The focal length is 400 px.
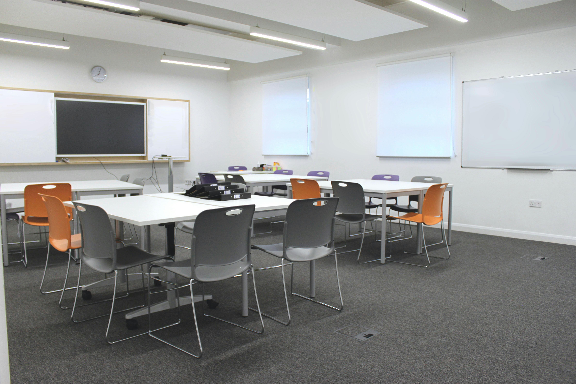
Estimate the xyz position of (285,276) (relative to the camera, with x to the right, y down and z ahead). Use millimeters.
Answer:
(-24, 801, 3795)

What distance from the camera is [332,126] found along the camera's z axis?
7.84m

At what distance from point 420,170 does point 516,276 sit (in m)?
3.01

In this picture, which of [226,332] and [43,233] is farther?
[43,233]

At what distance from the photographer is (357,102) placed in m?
7.37

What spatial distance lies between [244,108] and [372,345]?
7.93 m

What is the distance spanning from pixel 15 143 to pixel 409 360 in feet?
24.7

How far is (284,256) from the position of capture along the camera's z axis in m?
2.72

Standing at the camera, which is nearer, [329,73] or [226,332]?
[226,332]

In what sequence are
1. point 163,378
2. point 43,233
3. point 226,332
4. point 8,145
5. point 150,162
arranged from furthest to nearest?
point 150,162, point 8,145, point 43,233, point 226,332, point 163,378

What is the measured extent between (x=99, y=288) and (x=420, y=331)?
264cm

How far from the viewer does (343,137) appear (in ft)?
25.1

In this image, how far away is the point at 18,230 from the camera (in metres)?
5.33

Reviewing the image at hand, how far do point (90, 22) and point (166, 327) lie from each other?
5.05m

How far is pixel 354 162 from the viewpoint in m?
7.51

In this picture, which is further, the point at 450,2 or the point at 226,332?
the point at 450,2

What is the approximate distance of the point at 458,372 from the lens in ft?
7.00

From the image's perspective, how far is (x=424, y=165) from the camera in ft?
21.5

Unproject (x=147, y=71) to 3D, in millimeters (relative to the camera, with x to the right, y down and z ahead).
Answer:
(-3022, -2581, 8609)

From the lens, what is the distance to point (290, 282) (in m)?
3.60

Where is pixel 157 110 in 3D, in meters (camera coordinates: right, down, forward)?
(-2.84, -1.77, 8.70)

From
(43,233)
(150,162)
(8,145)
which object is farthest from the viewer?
(150,162)

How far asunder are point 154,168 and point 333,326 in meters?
7.10
